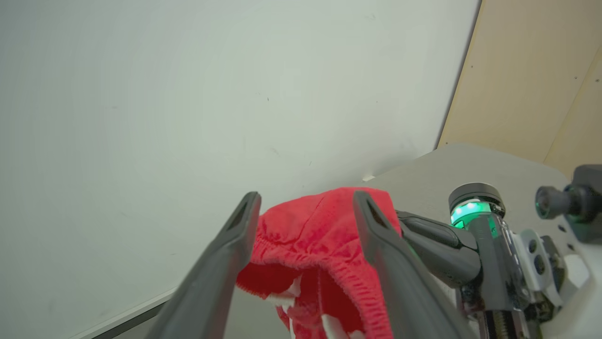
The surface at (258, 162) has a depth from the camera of 28.5 inches.
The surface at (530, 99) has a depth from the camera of 43.0 inches.
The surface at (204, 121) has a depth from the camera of 22.5 inches.
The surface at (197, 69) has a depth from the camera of 20.4 inches.
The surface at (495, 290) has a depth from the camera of 5.6 inches.
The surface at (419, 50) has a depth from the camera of 42.8 inches.
